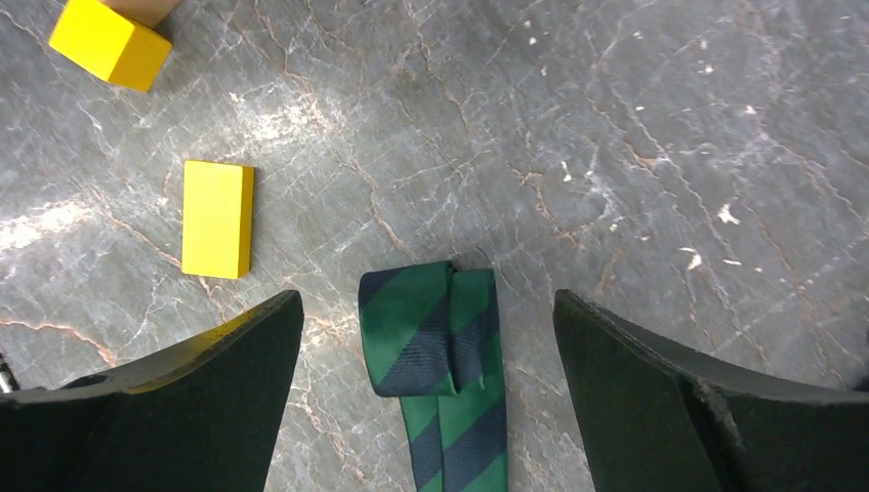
> Does a push to the right in the image carry the dark green-and-navy plaid fabric necktie away from or toward the yellow block @ [218, 183]?
away from
> Turn the image a quarter turn anticlockwise: which of the dark green-and-navy plaid fabric necktie or the yellow block @ [218, 183] is then nearer the left-hand edge?
the yellow block
> Moving your eyes upward from the bottom of the picture, which do you hit first: the dark green-and-navy plaid fabric necktie or the yellow block @ [218, 183]?
the dark green-and-navy plaid fabric necktie
> A point further along the ray from the dark green-and-navy plaid fabric necktie past the yellow block @ [218, 183] lies on which side of the yellow block @ [218, 183], left or right?
left
